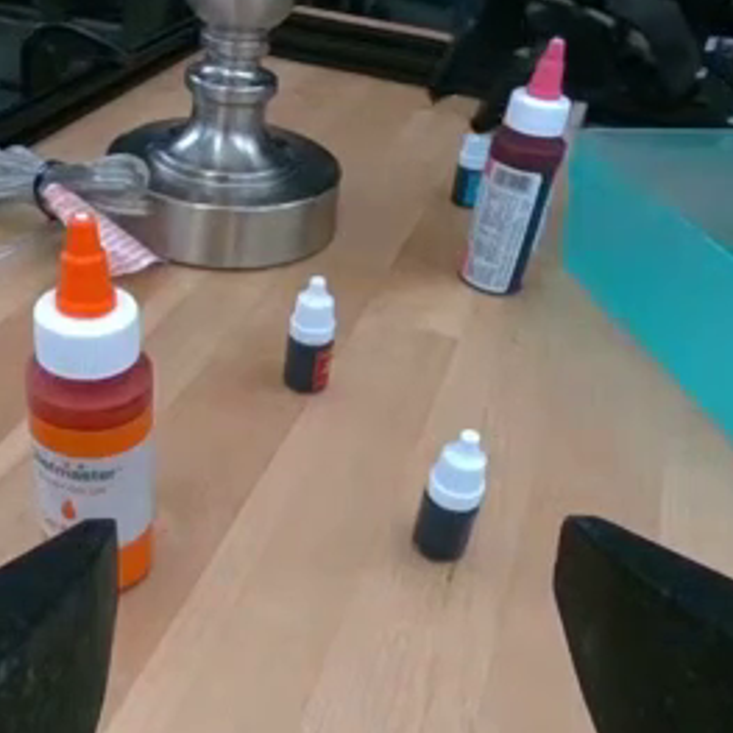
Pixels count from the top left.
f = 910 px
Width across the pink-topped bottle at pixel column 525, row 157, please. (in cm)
3.2 cm, roughly.
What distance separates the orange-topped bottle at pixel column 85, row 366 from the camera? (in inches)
9.2 in or so.
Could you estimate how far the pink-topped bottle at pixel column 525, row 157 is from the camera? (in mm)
The pink-topped bottle at pixel column 525, row 157 sits about 412 mm away.
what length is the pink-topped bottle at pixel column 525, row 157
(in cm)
About 11.9 cm.
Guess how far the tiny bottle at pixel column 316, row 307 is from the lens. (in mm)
The tiny bottle at pixel column 316, row 307 sits about 358 mm away.
